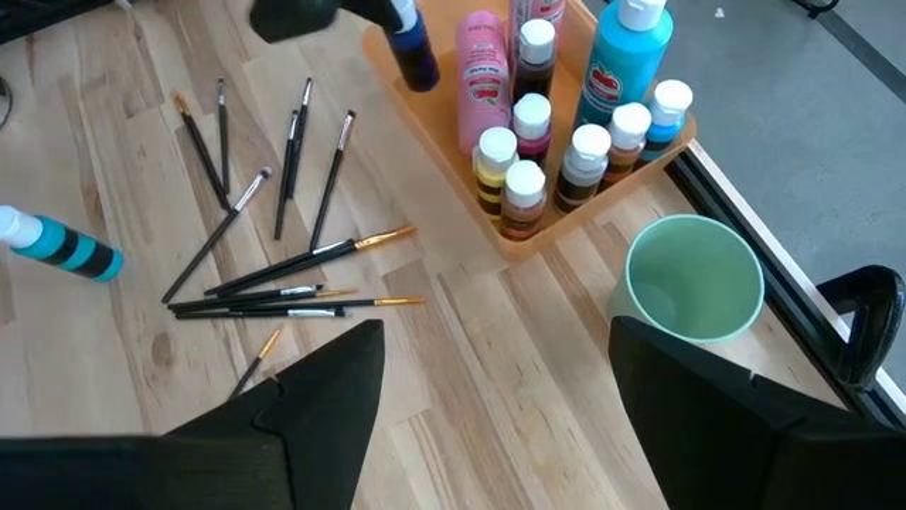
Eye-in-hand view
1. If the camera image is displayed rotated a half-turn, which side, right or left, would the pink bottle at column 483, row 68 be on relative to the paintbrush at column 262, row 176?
Left
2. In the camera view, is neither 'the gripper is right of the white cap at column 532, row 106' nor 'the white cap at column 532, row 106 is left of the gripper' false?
No
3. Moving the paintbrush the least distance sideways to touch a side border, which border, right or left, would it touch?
Left
